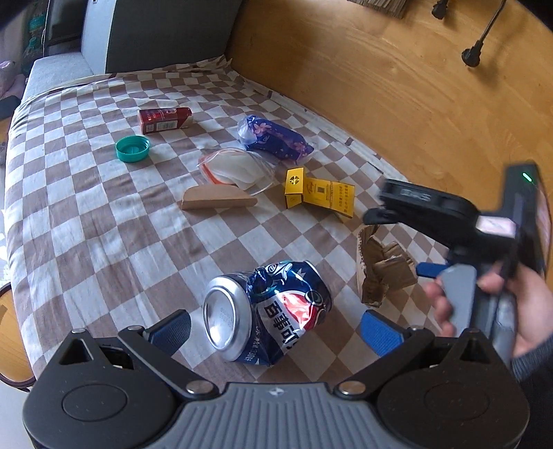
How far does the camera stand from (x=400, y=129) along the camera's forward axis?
0.410m

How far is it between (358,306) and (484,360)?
21.1 cm

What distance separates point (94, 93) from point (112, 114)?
0.419 ft

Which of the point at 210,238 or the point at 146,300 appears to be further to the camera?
the point at 210,238

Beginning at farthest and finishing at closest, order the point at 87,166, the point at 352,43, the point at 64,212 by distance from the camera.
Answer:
1. the point at 352,43
2. the point at 87,166
3. the point at 64,212

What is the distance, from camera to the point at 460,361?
6.3 cm

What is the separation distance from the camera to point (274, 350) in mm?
182

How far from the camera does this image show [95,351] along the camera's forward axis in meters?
0.068

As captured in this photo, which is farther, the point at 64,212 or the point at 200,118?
the point at 200,118

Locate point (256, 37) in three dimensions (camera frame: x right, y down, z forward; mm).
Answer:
(-51, -562, 499)

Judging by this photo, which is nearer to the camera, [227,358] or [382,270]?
[227,358]

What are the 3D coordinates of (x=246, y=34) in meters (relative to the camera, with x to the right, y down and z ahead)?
(-0.081, -0.592, 0.509)

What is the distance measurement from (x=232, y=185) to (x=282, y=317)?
187mm

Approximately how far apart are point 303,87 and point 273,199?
0.356m

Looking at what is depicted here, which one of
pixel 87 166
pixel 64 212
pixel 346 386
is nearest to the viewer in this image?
pixel 346 386

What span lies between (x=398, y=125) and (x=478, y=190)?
7.67 inches

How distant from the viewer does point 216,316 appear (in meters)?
0.187

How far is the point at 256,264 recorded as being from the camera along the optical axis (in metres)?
0.262

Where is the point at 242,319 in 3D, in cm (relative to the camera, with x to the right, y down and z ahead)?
(-2.3, 4.5, 16.8)

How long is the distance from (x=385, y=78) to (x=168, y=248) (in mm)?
474

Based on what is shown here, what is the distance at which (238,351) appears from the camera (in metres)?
0.166

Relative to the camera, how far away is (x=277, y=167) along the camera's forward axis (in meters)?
0.378

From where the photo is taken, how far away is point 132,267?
0.209m
